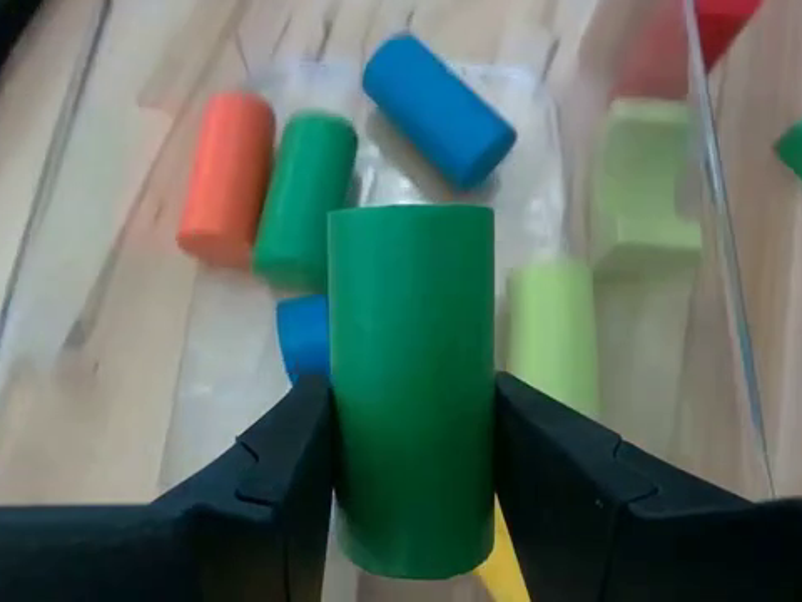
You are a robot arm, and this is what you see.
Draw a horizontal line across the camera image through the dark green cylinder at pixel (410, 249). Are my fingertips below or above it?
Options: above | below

below

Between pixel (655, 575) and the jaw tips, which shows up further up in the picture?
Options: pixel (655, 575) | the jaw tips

the jaw tips

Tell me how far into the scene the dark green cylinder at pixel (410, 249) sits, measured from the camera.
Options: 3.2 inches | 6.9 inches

3.2 inches

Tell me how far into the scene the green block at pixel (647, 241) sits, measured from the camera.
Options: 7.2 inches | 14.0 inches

7.2 inches

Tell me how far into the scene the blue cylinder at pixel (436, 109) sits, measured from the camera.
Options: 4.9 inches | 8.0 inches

8.0 inches

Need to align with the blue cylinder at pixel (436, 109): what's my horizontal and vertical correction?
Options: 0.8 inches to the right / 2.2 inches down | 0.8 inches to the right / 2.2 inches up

0.8 inches to the right / 2.2 inches up

